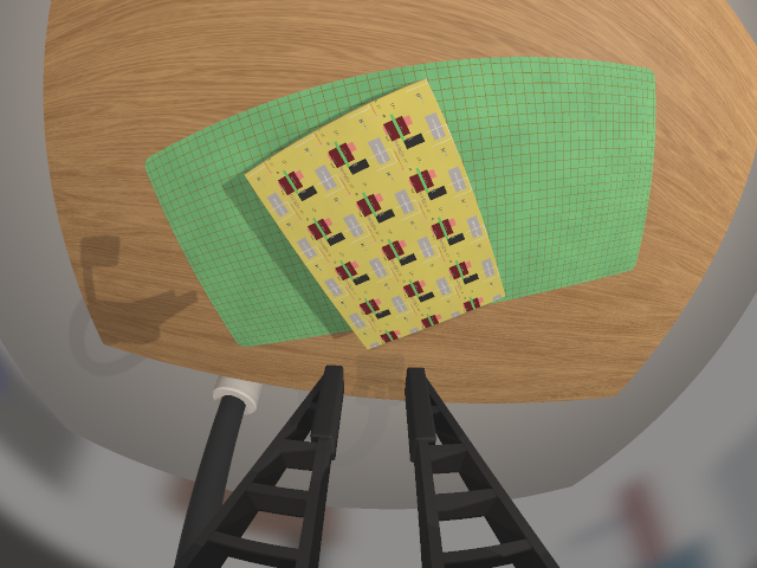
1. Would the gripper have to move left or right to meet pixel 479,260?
Right
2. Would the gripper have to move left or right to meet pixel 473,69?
Right
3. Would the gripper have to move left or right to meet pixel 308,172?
Left
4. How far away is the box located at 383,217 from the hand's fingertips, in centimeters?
19.4 centimeters
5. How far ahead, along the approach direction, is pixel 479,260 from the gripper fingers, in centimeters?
20.4 centimeters
